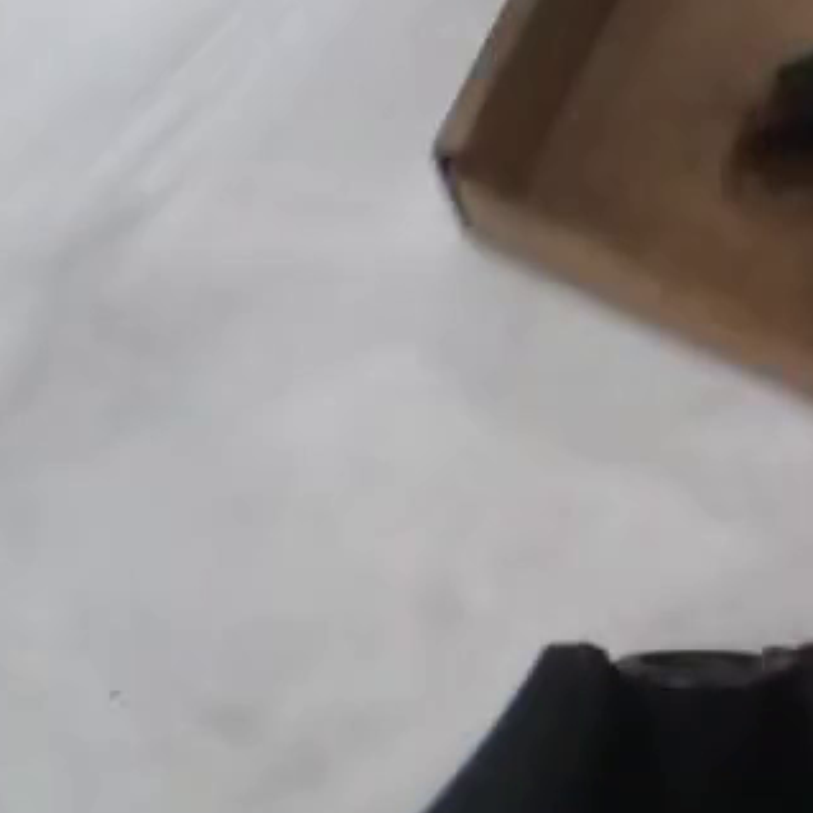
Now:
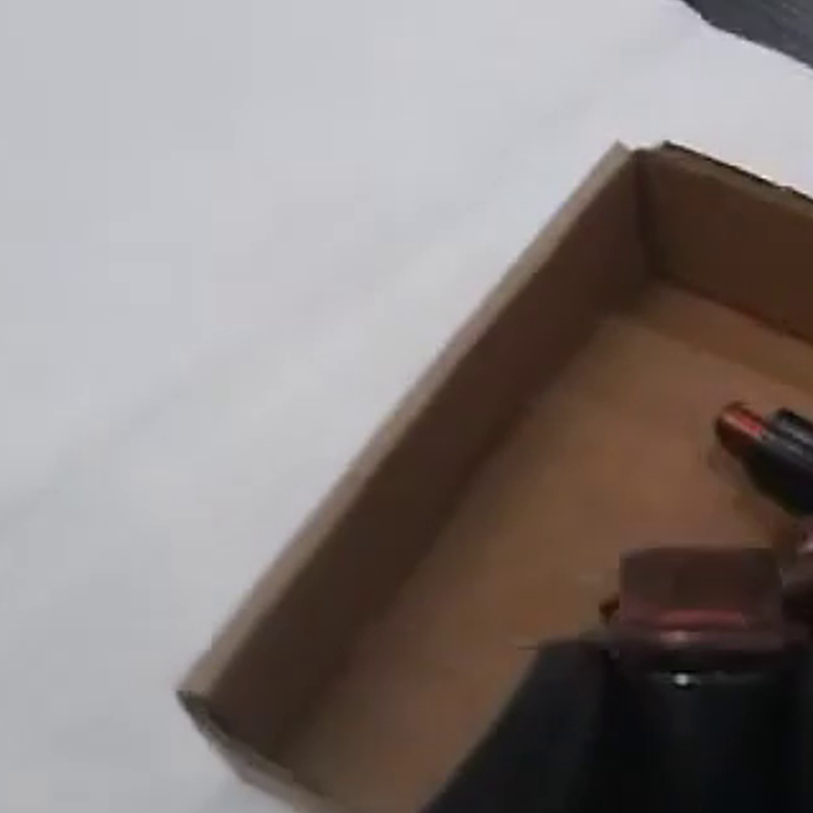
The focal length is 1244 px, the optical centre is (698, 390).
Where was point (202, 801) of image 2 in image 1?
[439, 251]
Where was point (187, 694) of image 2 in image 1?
[441, 153]
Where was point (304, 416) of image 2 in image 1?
out of view
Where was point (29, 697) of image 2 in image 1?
[269, 169]
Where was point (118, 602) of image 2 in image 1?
[327, 85]
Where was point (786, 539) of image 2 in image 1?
out of view
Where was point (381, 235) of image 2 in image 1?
out of view
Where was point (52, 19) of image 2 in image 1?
out of view
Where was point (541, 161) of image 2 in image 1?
out of view
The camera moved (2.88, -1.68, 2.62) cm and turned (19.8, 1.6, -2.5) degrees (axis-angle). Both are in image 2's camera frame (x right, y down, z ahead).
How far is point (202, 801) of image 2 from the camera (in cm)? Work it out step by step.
Match in image 1: (439, 251)
Lens distortion: small
With the camera's turn undone = (439, 251) rotated by (-19.8, -1.6, 2.5) degrees = (393, 675)
Shift in x = 393 - 202 = 191 px
Pixels from centre = 393 - 698 = -305 px
Depth = (focal length × move right - pixels from centre × move ahead) / shift = (1244 × 2.88 - (-305) × 2.62) / 191 = (3582.72 - (-799.1)) / 191 = 4381.82 / 191 = 22.9 cm
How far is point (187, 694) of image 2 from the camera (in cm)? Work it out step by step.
Match in image 1: (441, 153)
Lens distortion: small
With the camera's turn undone = (441, 153) rotated by (-19.8, -1.6, 2.5) degrees = (407, 575)
Shift in x = 407 - 187 = 220 px
Pixels from centre = 407 - 698 = -291 px
Depth = (focal length × move right - pixels from centre × move ahead) / shift = (1244 × 2.88 - (-291) × 2.62) / 220 = (3582.72 - (-762.42)) / 220 = 4345.14 / 220 = 19.8 cm
